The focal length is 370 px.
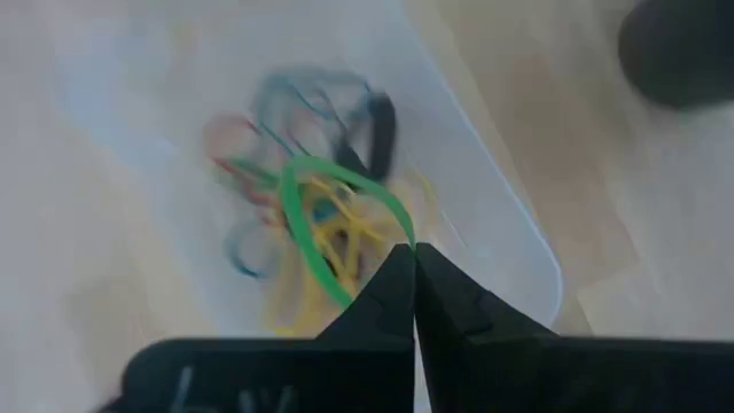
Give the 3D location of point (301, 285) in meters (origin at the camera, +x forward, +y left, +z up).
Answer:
(0.215, 0.036, -0.046)

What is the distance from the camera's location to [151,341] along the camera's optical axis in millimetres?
210

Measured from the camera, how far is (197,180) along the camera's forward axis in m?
0.219

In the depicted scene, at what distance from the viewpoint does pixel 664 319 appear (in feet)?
0.728

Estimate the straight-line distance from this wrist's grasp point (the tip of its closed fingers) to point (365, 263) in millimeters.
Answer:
107

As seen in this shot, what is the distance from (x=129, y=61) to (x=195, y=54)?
0.040m

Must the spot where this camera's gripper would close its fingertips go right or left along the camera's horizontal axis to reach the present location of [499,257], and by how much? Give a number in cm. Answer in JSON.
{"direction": "right", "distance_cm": 7.1}

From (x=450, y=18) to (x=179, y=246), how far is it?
0.216 m

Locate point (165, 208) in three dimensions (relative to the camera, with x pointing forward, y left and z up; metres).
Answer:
(0.217, 0.116, -0.001)

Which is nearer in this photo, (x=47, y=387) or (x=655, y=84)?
(x=47, y=387)

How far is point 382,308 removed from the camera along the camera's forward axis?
0.066 metres

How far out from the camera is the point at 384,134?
225 mm

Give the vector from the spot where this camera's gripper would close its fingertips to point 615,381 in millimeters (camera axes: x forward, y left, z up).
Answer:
(-74, -13, 2)

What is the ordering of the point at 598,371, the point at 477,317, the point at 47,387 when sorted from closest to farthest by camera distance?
the point at 598,371, the point at 477,317, the point at 47,387

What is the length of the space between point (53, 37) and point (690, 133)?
0.400m

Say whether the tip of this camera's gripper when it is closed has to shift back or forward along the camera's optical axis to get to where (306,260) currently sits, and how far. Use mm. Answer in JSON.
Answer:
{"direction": "forward", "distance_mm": 107}

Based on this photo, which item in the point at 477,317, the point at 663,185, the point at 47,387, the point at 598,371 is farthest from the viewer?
the point at 663,185

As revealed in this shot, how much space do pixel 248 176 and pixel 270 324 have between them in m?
0.087

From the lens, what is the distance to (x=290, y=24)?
0.229 meters

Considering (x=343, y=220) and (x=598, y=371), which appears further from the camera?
(x=343, y=220)

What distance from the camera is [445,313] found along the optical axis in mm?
68

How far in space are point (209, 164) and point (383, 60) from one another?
123mm

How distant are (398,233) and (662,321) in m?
0.169

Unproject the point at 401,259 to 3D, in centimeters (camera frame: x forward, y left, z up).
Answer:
(9.2, -1.0, -1.3)

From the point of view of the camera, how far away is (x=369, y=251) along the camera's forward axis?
0.215 meters

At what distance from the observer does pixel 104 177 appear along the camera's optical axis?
0.712ft

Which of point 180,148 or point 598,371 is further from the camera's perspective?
point 180,148
